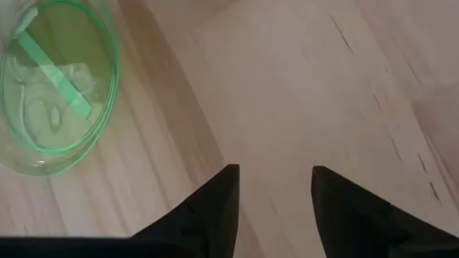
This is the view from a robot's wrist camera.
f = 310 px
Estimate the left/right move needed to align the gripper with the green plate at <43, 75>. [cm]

18.0 cm to the left

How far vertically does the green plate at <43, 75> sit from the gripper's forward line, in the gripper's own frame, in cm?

1.2 cm up

